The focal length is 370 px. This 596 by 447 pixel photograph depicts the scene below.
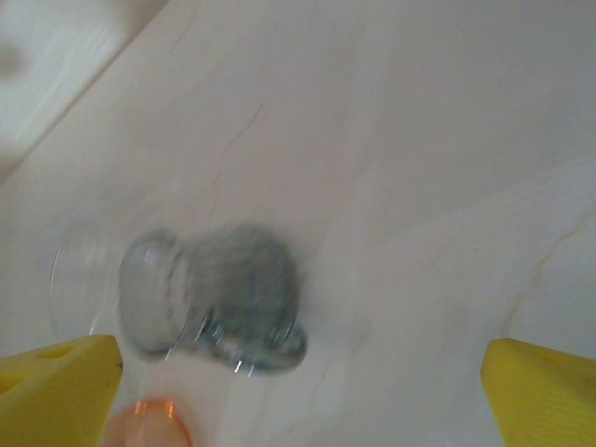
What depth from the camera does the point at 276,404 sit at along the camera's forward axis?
274mm

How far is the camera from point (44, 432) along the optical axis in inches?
2.67

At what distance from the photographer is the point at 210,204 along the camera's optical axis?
0.345 meters

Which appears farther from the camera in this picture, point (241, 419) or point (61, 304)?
point (61, 304)

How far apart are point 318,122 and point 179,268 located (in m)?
0.155

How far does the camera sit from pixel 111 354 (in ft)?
0.297

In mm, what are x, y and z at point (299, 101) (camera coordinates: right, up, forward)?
(3, 101, 302)

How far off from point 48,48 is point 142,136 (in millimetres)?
193

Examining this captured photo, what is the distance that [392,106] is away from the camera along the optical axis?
25.3cm

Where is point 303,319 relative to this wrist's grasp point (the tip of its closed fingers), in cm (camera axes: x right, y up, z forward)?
(0.4, -3.8, 17.7)

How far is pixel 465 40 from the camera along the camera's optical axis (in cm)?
23.1

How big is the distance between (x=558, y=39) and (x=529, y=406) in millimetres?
213

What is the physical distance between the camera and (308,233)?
27.9cm

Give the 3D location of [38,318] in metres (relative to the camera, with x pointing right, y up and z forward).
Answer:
(-0.372, -0.136, 0.523)

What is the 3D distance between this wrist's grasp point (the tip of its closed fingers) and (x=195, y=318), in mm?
129

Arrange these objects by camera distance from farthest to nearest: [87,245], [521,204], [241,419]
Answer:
[87,245], [241,419], [521,204]

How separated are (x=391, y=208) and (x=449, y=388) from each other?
4.48 inches

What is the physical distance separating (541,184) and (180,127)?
331 millimetres

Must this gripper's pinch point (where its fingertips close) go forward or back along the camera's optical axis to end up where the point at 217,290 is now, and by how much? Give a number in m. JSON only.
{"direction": "forward", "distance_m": 0.127}

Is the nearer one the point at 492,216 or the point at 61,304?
the point at 492,216

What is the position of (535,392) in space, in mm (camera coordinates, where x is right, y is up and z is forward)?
(49, -35, 74)

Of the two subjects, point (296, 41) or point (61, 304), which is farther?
point (61, 304)

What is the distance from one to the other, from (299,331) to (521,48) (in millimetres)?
220

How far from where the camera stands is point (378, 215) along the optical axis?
0.248 meters

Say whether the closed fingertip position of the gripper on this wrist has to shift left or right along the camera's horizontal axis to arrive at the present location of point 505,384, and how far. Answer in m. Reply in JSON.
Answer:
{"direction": "right", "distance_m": 0.047}

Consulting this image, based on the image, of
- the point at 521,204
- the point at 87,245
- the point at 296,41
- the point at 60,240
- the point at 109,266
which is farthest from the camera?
the point at 60,240

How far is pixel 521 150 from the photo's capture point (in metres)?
0.205
